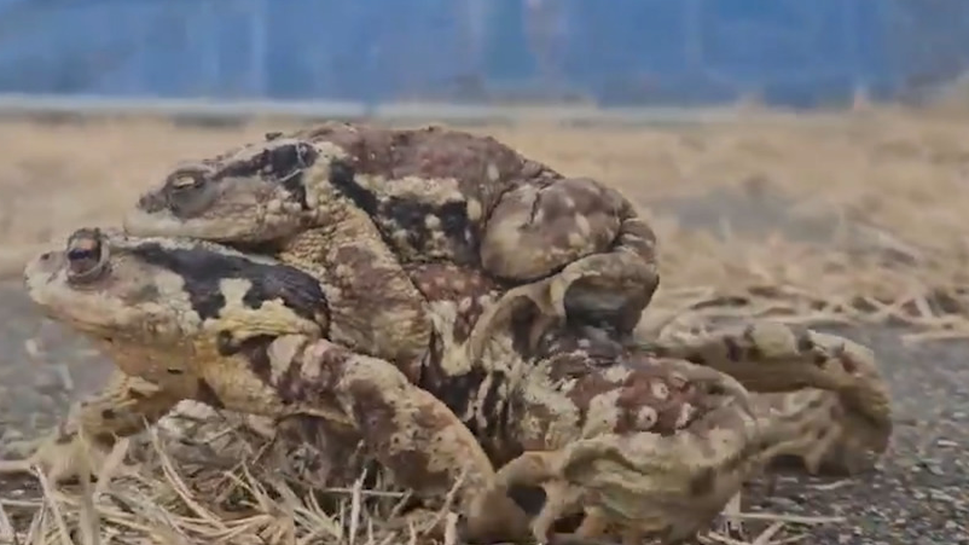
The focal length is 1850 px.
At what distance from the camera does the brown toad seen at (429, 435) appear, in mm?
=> 237mm
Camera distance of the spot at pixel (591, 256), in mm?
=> 247mm
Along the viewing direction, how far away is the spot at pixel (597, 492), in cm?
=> 23.2cm
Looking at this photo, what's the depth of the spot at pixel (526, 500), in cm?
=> 23.7cm
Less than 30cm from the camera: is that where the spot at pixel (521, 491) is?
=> Yes
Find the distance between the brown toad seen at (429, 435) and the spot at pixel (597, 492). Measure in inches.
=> 0.9in
